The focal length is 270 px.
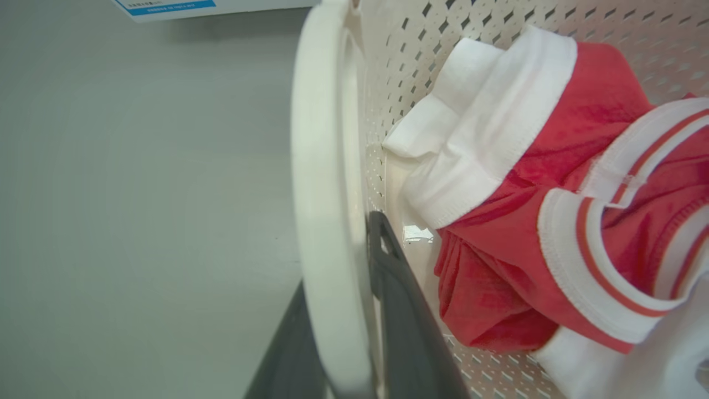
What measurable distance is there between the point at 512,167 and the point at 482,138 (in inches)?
0.83

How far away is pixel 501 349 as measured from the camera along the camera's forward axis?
0.447ft

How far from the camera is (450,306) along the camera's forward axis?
14.7 centimetres

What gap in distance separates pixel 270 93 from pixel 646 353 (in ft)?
0.975

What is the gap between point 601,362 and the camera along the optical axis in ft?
0.368

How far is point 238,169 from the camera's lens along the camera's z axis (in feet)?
0.793

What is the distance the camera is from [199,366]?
227 mm

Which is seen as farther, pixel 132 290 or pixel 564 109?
pixel 132 290

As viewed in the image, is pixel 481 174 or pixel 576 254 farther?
pixel 481 174

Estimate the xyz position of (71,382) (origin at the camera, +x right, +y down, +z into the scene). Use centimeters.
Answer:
(-26.8, 16.1, 23.0)

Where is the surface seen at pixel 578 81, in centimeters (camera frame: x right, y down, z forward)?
(11.1, -6.5, 12.9)

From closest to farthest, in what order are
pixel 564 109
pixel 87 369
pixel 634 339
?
pixel 634 339
pixel 564 109
pixel 87 369

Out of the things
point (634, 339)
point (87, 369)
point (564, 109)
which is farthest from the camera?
point (87, 369)

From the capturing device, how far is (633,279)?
0.122 m

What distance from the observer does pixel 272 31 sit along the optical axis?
0.248 metres

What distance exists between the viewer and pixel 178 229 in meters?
0.239

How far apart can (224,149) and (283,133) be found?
0.187ft

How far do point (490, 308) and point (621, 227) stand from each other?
0.252 ft

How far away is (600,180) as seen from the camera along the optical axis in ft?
0.421

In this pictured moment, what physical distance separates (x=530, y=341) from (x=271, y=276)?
0.190 meters

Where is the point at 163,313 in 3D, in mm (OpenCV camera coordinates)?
(-171, 91, 233)

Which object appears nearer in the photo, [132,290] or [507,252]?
[507,252]

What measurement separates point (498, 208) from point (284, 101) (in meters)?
0.202
